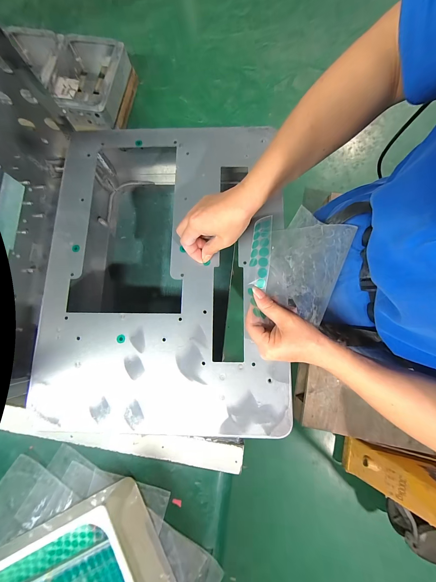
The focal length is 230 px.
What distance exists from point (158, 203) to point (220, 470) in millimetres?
529

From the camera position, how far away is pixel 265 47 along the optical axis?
1.448 m

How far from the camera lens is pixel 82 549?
379 millimetres

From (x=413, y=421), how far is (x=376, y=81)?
335 mm

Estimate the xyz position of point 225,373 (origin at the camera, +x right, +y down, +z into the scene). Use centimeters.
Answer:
(1.0, 10.8, 30.2)

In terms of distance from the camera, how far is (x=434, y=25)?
179 mm

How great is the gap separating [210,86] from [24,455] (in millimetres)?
1839

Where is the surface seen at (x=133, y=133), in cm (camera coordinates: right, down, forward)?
(-14.0, -25.9, 37.6)

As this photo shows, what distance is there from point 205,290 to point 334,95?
25.5 centimetres

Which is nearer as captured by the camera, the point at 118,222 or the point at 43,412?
the point at 43,412

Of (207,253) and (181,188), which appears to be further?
(181,188)

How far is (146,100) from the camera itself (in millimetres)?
1328

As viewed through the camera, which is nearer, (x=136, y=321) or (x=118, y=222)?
(x=136, y=321)

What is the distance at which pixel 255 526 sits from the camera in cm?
112.5

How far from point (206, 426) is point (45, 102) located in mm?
525

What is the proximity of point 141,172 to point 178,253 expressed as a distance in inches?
10.45

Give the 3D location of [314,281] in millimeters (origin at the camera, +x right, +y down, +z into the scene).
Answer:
(119, -11, 284)

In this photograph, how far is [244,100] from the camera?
139.3 centimetres

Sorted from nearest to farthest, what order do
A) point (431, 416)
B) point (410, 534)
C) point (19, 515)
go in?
point (431, 416) → point (19, 515) → point (410, 534)

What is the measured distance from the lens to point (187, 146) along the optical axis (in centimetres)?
37.0

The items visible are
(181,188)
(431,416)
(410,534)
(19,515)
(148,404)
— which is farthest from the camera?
(410,534)

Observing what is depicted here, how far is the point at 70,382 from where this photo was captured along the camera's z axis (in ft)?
1.004

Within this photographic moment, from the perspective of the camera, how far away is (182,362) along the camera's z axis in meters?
0.307
